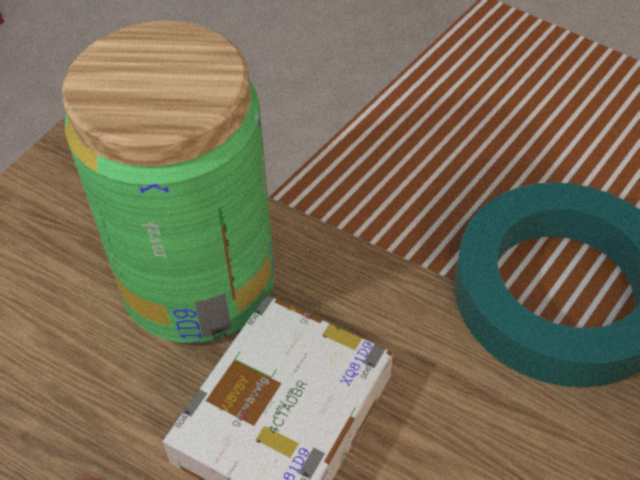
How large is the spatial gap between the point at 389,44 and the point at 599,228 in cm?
154.6

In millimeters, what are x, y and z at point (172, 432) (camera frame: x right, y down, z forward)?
(-66, 87, 383)

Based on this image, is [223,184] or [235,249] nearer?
[223,184]

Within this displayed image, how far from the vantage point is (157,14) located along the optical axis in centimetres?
202.5

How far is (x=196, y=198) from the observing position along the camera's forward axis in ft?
1.153

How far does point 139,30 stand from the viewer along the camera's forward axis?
36.8cm

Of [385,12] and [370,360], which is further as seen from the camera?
[385,12]

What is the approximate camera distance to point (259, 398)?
39.3 centimetres

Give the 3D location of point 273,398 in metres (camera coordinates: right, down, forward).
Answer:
(-0.021, 0.073, 0.393)

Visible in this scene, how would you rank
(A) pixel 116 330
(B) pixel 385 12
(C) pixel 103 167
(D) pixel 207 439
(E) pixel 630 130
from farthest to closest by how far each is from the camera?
(B) pixel 385 12 → (E) pixel 630 130 → (A) pixel 116 330 → (D) pixel 207 439 → (C) pixel 103 167

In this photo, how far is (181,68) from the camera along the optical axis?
0.352 meters

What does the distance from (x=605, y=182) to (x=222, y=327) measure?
0.248 m

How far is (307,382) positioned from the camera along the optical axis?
0.398m

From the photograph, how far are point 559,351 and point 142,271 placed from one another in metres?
0.201

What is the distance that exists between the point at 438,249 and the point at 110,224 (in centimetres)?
19.3

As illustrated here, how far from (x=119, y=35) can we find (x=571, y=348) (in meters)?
0.253

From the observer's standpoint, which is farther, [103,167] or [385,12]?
[385,12]

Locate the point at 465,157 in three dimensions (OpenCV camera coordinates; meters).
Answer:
(0.090, -0.051, 0.525)

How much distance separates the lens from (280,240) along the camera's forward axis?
0.483 metres

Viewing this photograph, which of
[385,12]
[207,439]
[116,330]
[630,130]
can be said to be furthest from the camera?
[385,12]

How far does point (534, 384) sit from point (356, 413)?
97 mm

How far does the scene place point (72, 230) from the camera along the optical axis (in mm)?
489

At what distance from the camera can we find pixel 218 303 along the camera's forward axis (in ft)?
1.355
